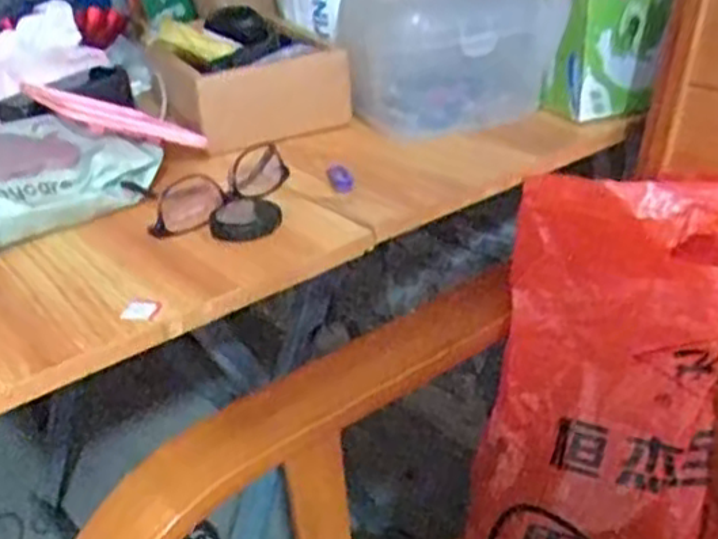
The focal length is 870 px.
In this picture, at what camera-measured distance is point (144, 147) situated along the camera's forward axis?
28.54 inches

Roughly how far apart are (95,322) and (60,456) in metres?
0.944

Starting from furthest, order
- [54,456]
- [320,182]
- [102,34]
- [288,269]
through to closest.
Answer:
[54,456] → [102,34] → [320,182] → [288,269]

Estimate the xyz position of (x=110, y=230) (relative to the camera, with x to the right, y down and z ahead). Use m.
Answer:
(-0.192, -0.030, 0.665)

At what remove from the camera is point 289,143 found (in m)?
0.795

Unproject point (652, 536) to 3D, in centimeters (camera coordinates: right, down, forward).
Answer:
(22.1, 20.3, 65.8)

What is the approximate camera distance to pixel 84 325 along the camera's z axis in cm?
54.5

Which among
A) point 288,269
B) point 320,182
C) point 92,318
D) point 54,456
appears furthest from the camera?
point 54,456

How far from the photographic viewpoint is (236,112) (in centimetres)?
78.2

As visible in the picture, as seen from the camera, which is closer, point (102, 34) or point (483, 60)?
point (483, 60)

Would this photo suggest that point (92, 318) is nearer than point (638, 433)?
Yes

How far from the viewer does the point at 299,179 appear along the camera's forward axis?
727mm

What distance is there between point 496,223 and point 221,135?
48.6 centimetres

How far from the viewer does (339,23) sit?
891mm

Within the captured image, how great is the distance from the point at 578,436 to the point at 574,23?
1.129ft

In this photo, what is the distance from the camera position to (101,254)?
630 mm

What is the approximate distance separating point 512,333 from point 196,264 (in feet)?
0.867

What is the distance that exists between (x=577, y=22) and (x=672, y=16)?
79 mm

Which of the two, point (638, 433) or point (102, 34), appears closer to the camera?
point (638, 433)

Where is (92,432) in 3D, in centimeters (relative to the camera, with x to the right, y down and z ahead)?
(-44.2, 27.0, 139.9)

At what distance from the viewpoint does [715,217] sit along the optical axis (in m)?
0.627

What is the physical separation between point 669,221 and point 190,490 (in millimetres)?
380

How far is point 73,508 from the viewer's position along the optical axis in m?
1.414
